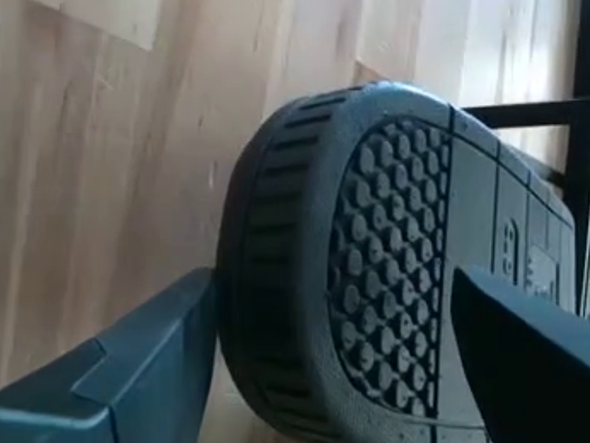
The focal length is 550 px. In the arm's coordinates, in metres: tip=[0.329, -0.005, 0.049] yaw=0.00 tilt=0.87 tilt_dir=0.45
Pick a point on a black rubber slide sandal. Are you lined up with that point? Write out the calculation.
Black rubber slide sandal: pixel (384, 195)
Going straight down, the gripper lands at: (342, 288)
Gap right in the image: about 0.008 m
Gap up in the image: about 0.018 m
Image right, in the arm's axes = (cos(yaw), sin(yaw)) = (cos(0.00), sin(0.00)) = (1.000, 0.000)
Image up, in the arm's axes = (-sin(yaw), cos(yaw)) = (0.000, 1.000)
Move = gap right * image right + gap up * image up = 0.008 * (1.000, 0.000) + 0.018 * (0.000, 1.000) = (0.008, 0.018) m
New position = tip + move = (0.329, -0.005) + (0.008, 0.018) = (0.337, 0.013) m
Length of the move = sqrt(0.008^2 + 0.018^2) = 0.01970 m
Lined up (within 0.02 m)? 0.01970 < 0.02, so yes
